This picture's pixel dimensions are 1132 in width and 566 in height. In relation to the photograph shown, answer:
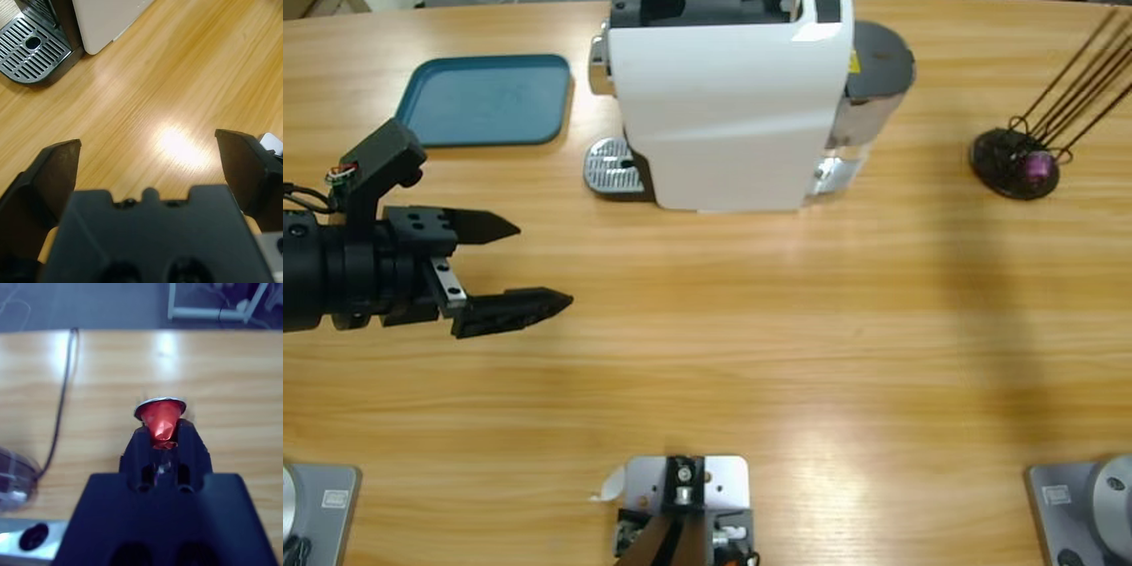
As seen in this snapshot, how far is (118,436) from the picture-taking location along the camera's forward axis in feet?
1.16

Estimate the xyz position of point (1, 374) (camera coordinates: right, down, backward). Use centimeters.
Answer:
(-30.5, -10.9, -42.5)

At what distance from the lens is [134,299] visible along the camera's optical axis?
1.66m

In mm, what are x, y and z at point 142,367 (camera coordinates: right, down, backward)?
(3, -132, -417)

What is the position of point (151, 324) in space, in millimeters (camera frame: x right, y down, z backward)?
(91, -851, -1533)

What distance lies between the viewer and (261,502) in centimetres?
28.8

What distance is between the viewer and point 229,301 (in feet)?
5.19

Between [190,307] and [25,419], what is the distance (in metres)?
1.71

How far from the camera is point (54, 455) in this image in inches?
13.65

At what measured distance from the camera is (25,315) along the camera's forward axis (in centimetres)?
162.3

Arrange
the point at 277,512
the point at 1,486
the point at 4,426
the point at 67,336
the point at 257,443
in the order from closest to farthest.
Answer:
the point at 1,486 → the point at 277,512 → the point at 257,443 → the point at 4,426 → the point at 67,336

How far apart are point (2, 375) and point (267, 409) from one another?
23.34 inches

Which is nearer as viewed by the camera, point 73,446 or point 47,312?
point 73,446

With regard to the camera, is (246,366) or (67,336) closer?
(246,366)

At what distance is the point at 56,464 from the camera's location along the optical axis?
33.9 centimetres

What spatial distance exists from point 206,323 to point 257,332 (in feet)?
4.19

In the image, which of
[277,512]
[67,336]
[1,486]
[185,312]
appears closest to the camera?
[1,486]

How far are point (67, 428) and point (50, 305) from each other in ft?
5.86

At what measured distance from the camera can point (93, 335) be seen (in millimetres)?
460

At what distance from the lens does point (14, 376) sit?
0.42 m

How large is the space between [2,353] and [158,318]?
4.691 ft

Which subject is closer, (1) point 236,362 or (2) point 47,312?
(1) point 236,362

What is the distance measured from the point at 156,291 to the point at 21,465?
1.96 metres
